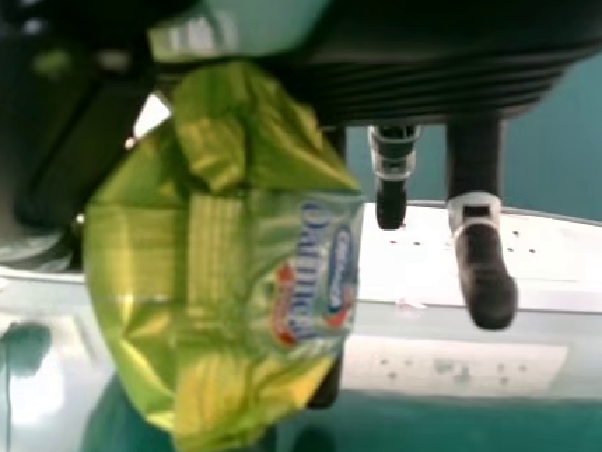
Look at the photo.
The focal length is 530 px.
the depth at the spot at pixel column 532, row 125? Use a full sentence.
Measured from the camera, the spot at pixel column 532, row 125 is 57.0 cm away.

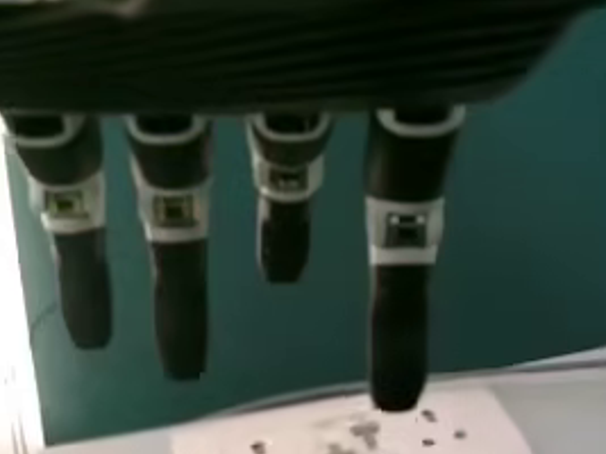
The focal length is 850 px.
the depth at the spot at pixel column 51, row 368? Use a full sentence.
Measured from the camera, the spot at pixel column 51, row 368 is 56.3 cm away.

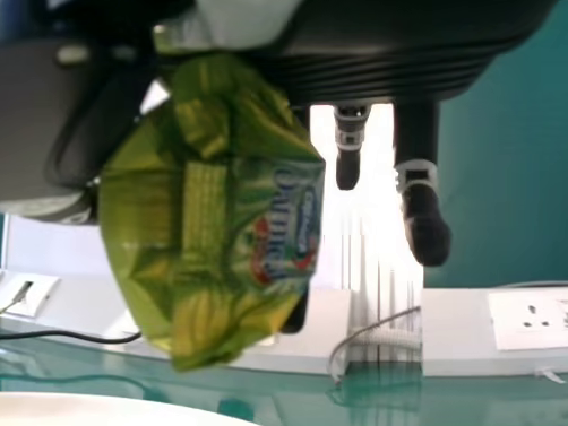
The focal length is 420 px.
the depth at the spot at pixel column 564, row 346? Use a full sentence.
Measured from the camera, the spot at pixel column 564, row 346 is 41.1 cm away.

